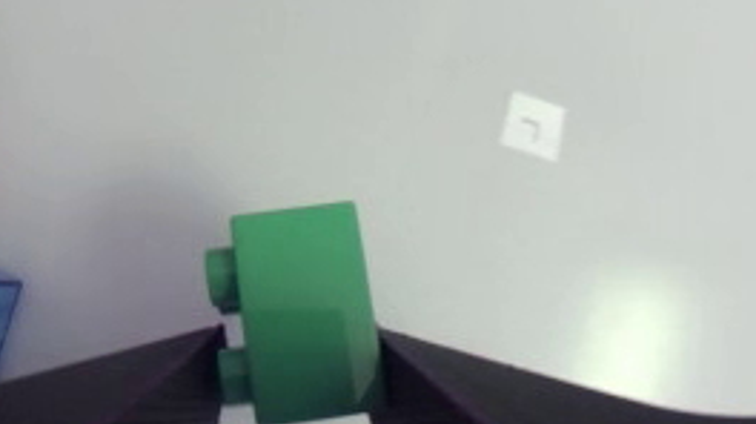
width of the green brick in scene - 0.020 m
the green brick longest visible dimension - 0.033 m
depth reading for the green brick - 0.098 m
